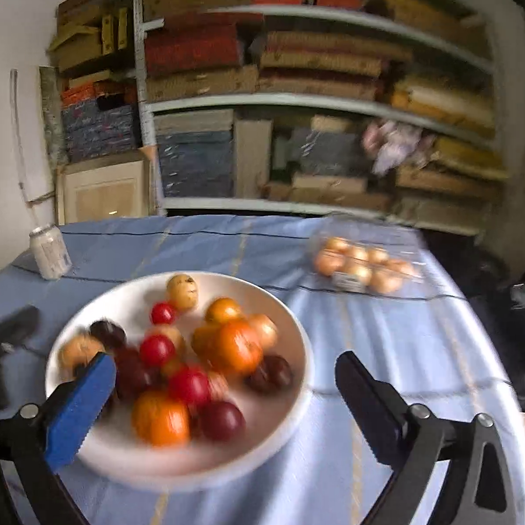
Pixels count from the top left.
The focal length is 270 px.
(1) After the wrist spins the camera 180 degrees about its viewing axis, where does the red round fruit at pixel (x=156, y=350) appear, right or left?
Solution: Right.
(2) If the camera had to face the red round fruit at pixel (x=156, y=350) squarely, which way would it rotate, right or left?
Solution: Left.
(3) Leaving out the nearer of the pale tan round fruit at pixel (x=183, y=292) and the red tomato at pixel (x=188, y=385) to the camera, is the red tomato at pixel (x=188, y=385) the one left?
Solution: No.
